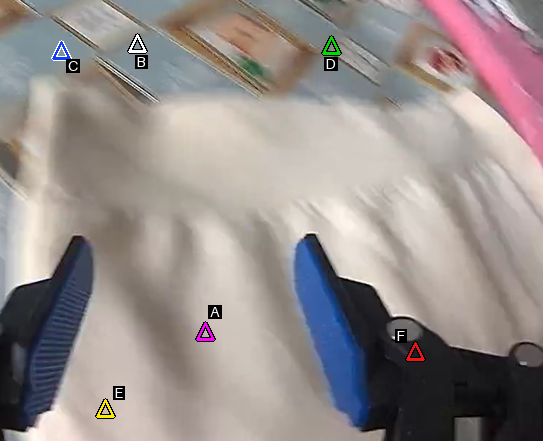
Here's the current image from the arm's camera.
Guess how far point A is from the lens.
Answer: roughly 8.6 in
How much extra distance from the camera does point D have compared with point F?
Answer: roughly 16.1 in
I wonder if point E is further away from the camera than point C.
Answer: no
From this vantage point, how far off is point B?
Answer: roughly 14.1 in
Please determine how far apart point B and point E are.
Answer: roughly 12.0 in
